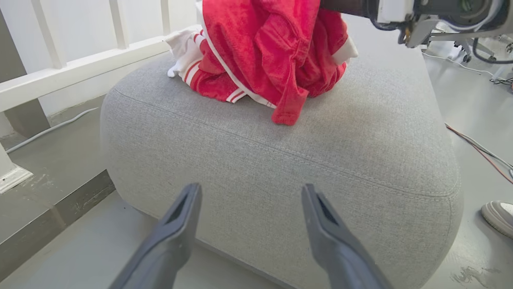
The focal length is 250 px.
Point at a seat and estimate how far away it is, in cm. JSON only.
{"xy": [300, 155], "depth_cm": 29.7}
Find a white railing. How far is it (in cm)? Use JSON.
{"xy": [68, 66], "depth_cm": 57.6}
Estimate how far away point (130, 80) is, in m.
0.385
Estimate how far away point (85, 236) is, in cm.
53.7
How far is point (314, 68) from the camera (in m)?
0.289
